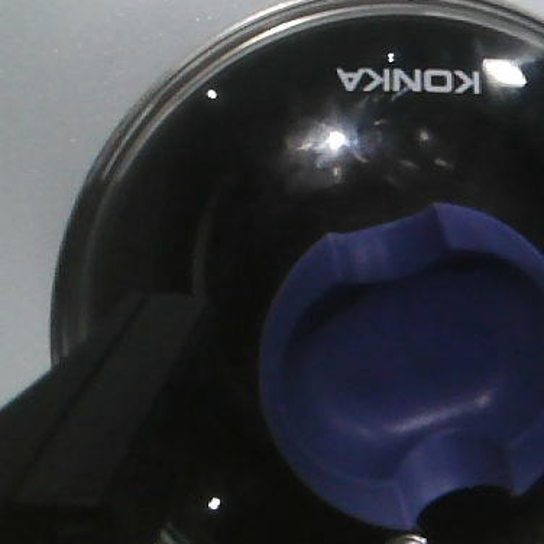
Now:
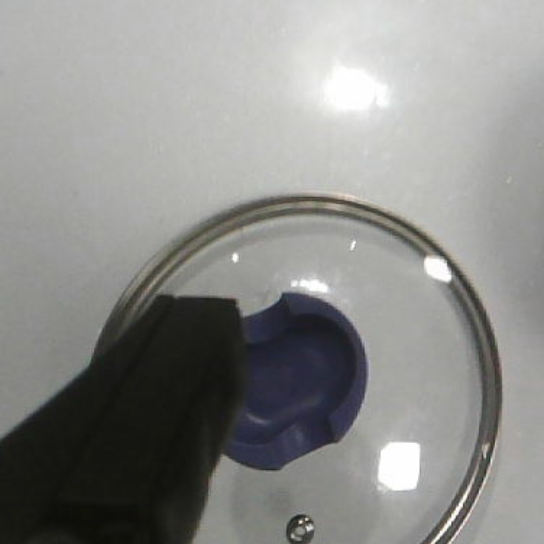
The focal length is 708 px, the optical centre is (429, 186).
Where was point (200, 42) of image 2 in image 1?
out of view
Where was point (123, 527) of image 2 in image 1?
on the gripper
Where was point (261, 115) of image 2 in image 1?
out of view
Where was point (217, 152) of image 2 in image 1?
out of view
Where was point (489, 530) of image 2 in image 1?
out of view
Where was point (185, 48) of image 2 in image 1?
out of view
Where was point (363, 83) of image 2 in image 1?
out of view
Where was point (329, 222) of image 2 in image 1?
out of view
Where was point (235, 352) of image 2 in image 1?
on the gripper
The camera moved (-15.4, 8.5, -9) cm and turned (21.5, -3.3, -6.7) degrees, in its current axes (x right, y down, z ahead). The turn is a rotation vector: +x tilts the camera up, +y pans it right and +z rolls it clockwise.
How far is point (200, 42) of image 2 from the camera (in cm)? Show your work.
Same point in image 1: out of view, so can't triangulate
Depth: about 37.0 cm
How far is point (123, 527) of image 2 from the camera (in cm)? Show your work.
Same point in image 1: it moves with the camera, so can't triangulate
Depth: about 7.0 cm
